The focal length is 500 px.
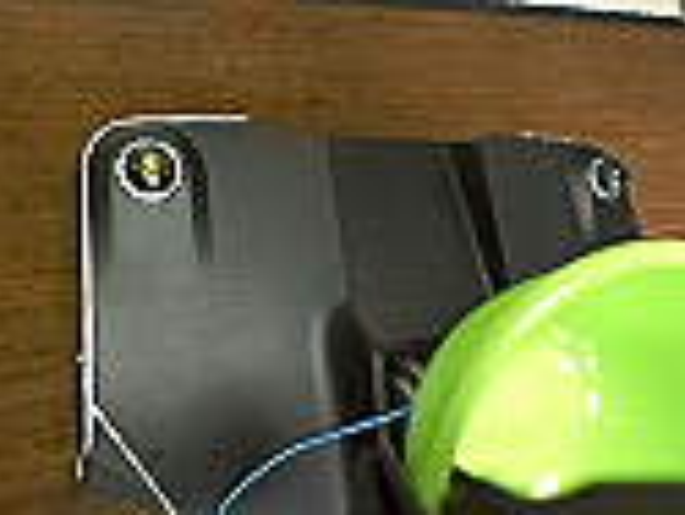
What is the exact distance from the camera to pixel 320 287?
45.7 cm

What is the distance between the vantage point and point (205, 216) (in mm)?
439

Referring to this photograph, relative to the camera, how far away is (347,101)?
699 mm

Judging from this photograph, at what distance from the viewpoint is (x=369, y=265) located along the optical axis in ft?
1.71

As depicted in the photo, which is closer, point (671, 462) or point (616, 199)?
point (671, 462)

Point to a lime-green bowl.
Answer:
[627,369]

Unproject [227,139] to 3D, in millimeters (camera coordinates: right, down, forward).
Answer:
(-109, -112, 466)

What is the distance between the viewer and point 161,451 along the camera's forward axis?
38.0 cm

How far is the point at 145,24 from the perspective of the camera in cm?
66.6

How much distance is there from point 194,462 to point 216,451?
0.060ft

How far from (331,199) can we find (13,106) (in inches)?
15.41

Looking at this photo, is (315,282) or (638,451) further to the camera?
(315,282)

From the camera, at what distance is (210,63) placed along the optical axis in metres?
0.69

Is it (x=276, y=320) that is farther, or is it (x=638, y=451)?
(x=276, y=320)

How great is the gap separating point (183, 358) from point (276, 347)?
78mm

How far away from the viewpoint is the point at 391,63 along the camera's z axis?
769 mm

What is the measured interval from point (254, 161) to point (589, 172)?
1.367 ft

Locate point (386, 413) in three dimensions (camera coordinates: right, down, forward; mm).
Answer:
(34, 123, 393)
